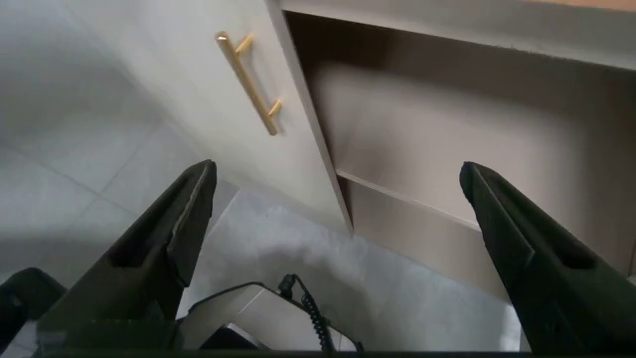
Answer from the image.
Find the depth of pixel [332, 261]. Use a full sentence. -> From the lens, pixel [332, 261] is about 89.5 cm away.
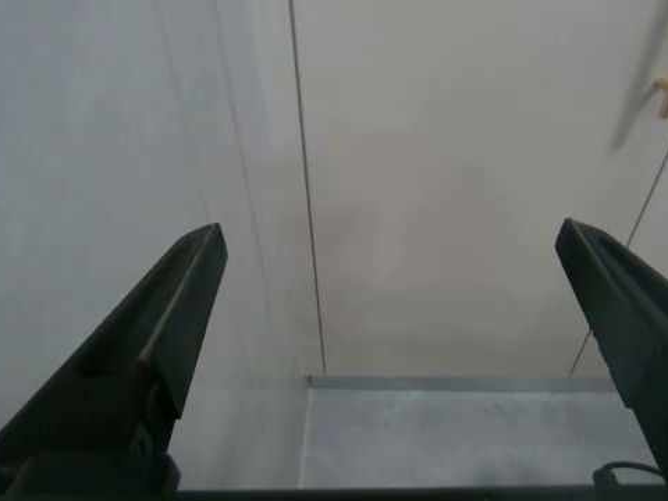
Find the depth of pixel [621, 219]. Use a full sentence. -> From the lens, pixel [621, 219] is about 51.5 cm away.
